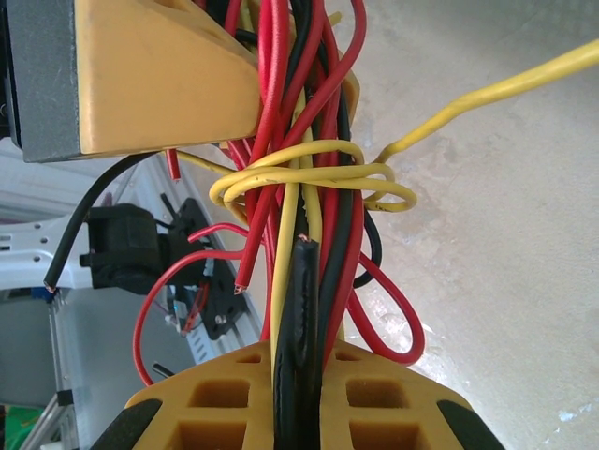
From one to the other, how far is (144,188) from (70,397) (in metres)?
0.443

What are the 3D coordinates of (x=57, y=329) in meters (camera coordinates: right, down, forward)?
(-0.538, 0.239, 0.820)

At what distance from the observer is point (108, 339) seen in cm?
64.4

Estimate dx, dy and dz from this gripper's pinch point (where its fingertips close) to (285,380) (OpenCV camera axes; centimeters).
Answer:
(-0.3, -0.7, -3.0)

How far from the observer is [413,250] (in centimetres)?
30.2

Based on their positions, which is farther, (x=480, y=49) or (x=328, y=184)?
(x=480, y=49)

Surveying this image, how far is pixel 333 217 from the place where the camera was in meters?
0.085

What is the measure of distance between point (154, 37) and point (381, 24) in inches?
13.45

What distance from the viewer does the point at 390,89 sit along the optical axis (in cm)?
34.1

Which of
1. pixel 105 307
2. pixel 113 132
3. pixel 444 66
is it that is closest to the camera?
pixel 113 132

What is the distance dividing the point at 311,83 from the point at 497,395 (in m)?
0.252

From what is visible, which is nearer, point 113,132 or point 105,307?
point 113,132

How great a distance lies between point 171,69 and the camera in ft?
0.260

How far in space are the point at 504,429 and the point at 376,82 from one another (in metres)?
0.298

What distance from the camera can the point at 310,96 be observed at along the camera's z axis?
0.092m

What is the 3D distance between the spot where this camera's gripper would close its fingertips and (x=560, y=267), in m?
0.219

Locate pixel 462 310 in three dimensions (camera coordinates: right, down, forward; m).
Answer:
(0.121, 0.064, 0.269)

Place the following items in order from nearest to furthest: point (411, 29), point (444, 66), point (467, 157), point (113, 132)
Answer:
point (113, 132) < point (467, 157) < point (444, 66) < point (411, 29)

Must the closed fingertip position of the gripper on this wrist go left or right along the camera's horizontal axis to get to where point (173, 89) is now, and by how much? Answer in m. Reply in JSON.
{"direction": "left", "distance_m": 0.028}

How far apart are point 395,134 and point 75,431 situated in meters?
0.768

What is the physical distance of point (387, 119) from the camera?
0.338 m

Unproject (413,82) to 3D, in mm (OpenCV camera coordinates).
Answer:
(103, -124, 326)

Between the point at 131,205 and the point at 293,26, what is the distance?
0.367 metres

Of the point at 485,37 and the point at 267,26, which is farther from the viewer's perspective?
the point at 485,37

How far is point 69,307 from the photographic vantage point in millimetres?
793

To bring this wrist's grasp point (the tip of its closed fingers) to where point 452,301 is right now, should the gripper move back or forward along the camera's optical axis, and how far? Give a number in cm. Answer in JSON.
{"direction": "forward", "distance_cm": 18.1}

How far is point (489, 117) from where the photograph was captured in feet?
0.913
